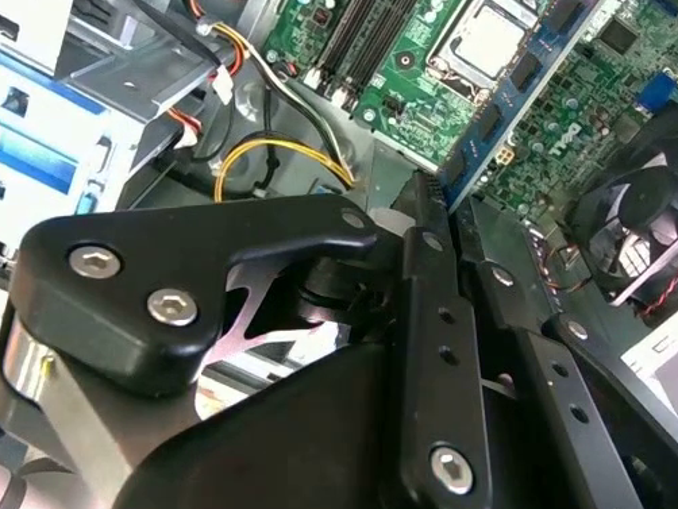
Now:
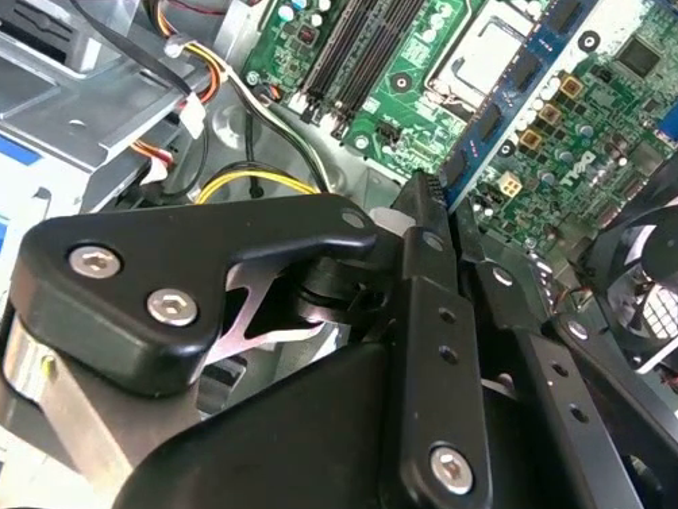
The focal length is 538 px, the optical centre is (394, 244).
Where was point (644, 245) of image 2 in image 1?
[621, 201]
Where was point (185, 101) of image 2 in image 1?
[216, 73]
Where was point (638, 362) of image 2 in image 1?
[612, 296]
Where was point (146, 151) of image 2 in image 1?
[180, 118]
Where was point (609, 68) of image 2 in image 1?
[592, 46]
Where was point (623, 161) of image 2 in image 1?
[605, 131]
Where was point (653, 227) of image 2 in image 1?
[628, 185]
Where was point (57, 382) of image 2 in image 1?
on the gripper
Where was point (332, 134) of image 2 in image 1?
[343, 107]
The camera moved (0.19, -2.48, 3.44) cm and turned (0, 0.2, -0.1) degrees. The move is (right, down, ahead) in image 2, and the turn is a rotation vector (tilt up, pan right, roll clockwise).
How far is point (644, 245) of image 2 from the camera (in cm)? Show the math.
Match in image 1: (621, 201)
Lens distortion: small
With the camera's turn undone = (621, 201) rotated by (0, -0.2, 0.1) degrees = (619, 201)
Disparity in y = 201 − 245 = -44 px
Pixels from centre = 201 − 244 = -43 px
Depth = (focal length × move down − pixels from centre × move ahead) ÷ disparity = (538 × (-2.48) − (-43) × 3.44) ÷ (-44) = (-1334.24 − (-147.92)) ÷ (-44) = -1186.32 ÷ (-44) = 27.0 cm
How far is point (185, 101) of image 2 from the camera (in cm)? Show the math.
Match in image 1: (216, 73)
Lens distortion: small
With the camera's turn undone = (216, 73) rotated by (0, -0.2, 0.1) degrees = (214, 72)
Disparity in x = 214 − 185 = 29 px
Pixels from centre = 214 − 394 = -180 px
Depth = (focal length × move right − pixels from centre × move ahead) ÷ disparity = (538 × 0.19 − (-180) × 3.44) ÷ 29 = (102.22 − (-619.2)) ÷ 29 = 721.42 ÷ 29 = 24.9 cm
